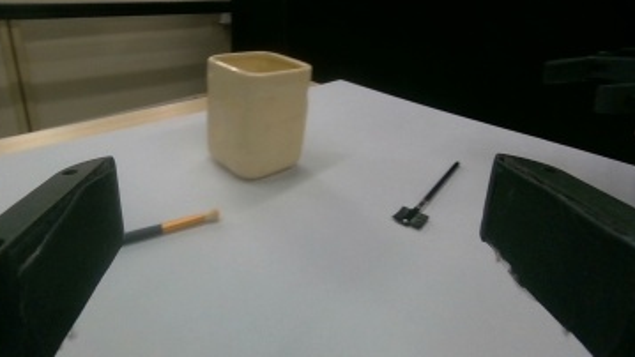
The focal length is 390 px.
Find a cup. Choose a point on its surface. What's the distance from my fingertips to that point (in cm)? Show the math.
Where the fingertips would meet: pixel (296, 170), depth ≈ 11.4 cm
Cup: pixel (257, 78), depth ≈ 33.3 cm
Forward = object depth - fingertip depth = 33.3 - 11.4 = 21.9 cm
Right of the fingertips ≈ -1.5 cm
Down from the fingertips ≈ -6.6 cm
Total distance = √(forward² + right² + down²) = √(21.9² + (-1.5)² + (-6.6)²) = 22.9 cm
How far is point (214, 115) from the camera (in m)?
0.382
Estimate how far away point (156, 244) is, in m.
0.291
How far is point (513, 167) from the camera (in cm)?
8.2
